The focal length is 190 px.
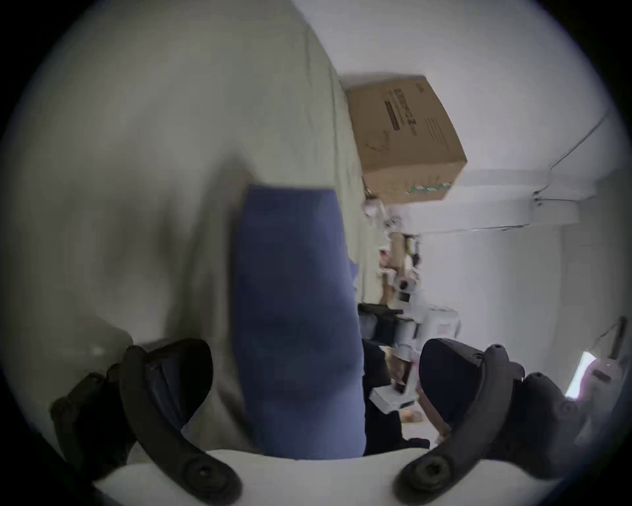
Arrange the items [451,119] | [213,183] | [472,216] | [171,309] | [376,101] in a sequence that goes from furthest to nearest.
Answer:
[472,216] → [451,119] → [376,101] → [213,183] → [171,309]

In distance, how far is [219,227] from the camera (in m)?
0.09

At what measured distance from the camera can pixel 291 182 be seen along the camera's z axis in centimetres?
16.5

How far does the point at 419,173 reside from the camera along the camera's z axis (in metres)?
0.71

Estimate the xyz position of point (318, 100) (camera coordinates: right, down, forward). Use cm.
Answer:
(0.4, -28.5, 27.3)

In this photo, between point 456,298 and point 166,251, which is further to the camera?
point 456,298

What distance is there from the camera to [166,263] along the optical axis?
6.0 centimetres

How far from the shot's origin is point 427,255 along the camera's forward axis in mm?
2449

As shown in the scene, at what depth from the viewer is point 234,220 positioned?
3.93 inches

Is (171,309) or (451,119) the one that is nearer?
(171,309)

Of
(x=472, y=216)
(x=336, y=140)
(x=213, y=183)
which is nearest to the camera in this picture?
(x=213, y=183)

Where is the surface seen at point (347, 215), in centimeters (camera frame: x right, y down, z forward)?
(6.6, -8.1, 38.6)

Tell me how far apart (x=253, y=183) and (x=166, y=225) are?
68 millimetres

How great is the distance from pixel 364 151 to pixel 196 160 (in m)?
0.83

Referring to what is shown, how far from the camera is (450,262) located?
2305 mm

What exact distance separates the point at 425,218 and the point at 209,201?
2856mm

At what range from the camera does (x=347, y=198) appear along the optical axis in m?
0.40

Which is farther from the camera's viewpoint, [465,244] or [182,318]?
[465,244]

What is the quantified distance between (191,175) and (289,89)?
192 mm

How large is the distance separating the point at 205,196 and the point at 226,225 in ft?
0.07

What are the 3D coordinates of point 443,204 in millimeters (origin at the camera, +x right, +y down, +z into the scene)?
(1769, -686, 2171)

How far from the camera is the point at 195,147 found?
0.235 ft

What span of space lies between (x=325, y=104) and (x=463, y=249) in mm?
2908
